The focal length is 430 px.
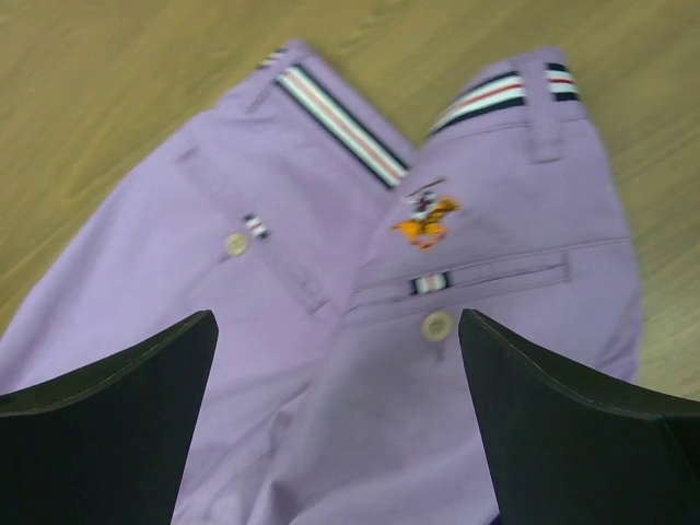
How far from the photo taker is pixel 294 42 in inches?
10.79

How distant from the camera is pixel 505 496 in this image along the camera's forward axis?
0.107 m

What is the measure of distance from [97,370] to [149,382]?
1.2 centimetres

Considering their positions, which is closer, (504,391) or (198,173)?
(504,391)

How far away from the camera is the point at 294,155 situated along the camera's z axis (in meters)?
0.265

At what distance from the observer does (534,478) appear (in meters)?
0.090

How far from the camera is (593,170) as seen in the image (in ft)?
0.644

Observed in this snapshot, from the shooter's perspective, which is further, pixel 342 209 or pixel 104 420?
pixel 342 209

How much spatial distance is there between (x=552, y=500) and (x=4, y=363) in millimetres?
395

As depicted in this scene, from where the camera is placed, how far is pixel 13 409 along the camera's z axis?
7.0cm

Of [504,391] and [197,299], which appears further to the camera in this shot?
[197,299]

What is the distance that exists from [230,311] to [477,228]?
0.566 ft

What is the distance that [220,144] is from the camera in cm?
27.5

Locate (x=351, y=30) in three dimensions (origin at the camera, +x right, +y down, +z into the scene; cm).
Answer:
(-0.1, -14.8, 26.8)

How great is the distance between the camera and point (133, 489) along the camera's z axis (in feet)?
0.312

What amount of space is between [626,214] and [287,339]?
0.686 ft

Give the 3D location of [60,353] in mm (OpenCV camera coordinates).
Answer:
(-221, 67, 321)

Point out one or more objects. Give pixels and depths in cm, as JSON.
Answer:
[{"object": "trousers", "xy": [361, 361], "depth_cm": 20.3}, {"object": "striped waistband", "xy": [339, 120], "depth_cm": 26.1}]
